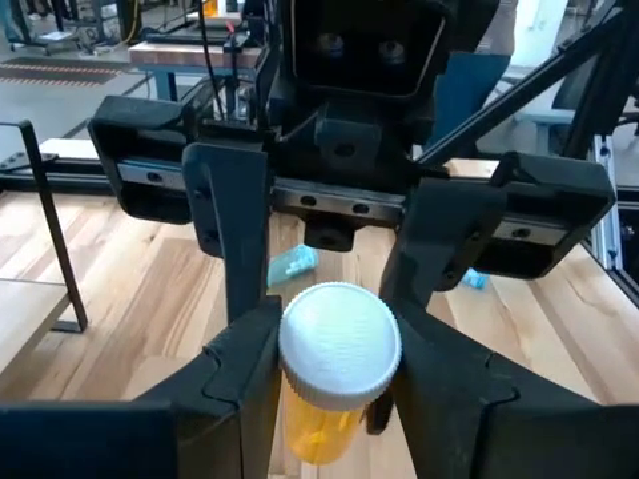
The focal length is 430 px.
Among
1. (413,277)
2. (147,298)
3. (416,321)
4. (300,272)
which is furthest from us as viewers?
(300,272)

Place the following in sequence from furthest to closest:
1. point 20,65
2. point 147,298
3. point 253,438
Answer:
1. point 20,65
2. point 147,298
3. point 253,438

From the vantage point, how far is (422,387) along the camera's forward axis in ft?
0.268

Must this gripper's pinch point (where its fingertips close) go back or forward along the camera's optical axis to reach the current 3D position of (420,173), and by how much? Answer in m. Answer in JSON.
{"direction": "forward", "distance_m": 0.044}

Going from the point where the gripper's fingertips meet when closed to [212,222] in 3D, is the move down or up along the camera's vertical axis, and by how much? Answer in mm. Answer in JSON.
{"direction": "up", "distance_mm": 26}

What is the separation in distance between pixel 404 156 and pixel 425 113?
0.054 feet

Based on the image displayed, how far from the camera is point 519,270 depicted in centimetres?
18.0

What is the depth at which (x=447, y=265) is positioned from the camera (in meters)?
0.150

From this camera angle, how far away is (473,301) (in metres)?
0.418

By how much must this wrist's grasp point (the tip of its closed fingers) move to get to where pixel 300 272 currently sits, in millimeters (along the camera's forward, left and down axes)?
(317, 25, 12)

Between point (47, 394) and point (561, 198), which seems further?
point (47, 394)

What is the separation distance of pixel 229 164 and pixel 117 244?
1.232 ft

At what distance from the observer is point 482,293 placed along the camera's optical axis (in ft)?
1.406

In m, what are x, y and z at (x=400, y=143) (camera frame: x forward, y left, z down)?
(0.152, -0.028, -0.034)

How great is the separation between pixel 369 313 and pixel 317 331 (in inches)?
0.48

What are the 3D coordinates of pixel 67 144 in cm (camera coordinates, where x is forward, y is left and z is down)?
(67.9, 40.9, -15.4)

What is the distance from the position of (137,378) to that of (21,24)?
5687 mm

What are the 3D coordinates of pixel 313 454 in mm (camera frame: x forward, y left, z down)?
(119, 2, 60)

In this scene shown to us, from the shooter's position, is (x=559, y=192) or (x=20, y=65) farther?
(x=20, y=65)

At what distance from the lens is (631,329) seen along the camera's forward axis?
39.6 cm

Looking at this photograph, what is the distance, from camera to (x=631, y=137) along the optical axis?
3315 millimetres

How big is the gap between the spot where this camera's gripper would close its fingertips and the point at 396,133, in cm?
7.4

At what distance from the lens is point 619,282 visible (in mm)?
454

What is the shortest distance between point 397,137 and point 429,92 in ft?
0.061

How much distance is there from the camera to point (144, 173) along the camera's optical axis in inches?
6.42

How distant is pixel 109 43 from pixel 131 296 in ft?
18.162
